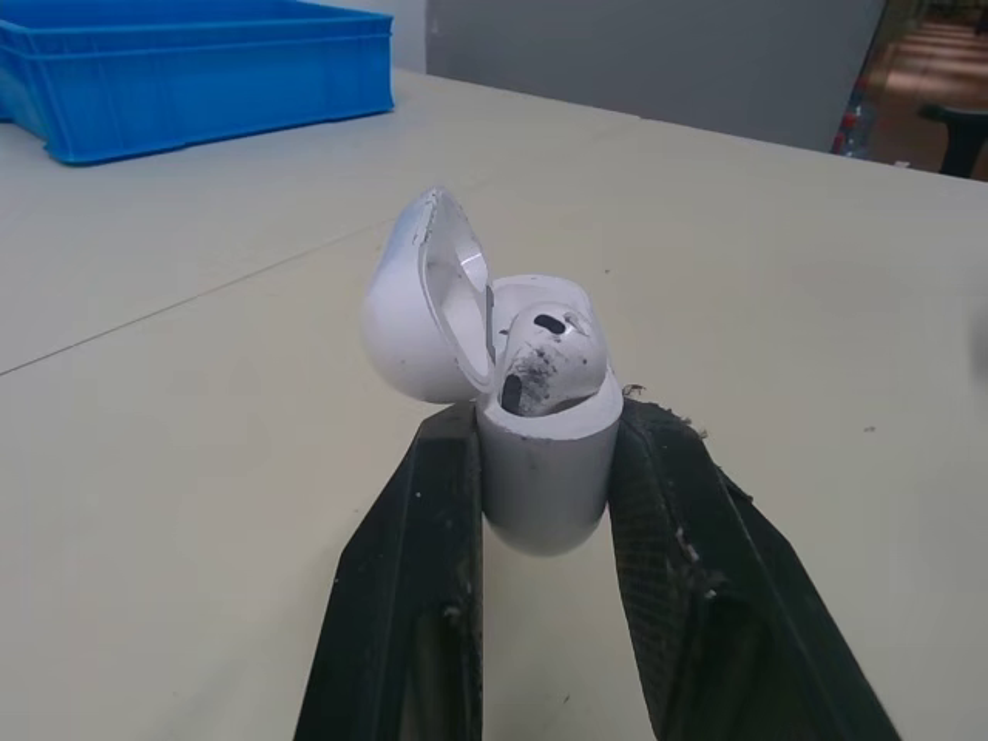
Input: What depth would a depth sensor at the camera report for the lid? Report lengths in cm.
Output: 7.6
Input: How wide does the hand have to open to take the earbud? Report lengths in cm.
Output: 1.3
Input: I want to know how far the earbud at pixel (x=553, y=362) is from the lid at pixel (x=429, y=297). Report lengths in cm.
Output: 1.7
